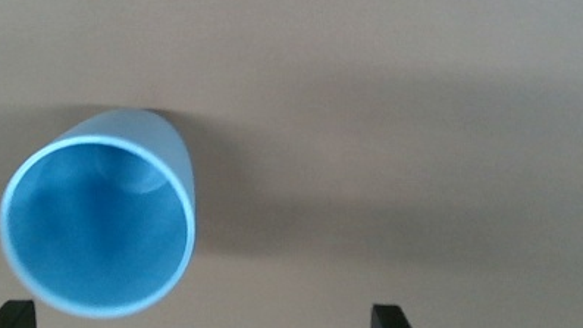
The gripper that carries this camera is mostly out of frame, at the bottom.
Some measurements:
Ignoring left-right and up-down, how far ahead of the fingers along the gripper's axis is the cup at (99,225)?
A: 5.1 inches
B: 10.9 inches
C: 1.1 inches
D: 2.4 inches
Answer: A
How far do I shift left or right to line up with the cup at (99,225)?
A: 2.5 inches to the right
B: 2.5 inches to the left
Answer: B
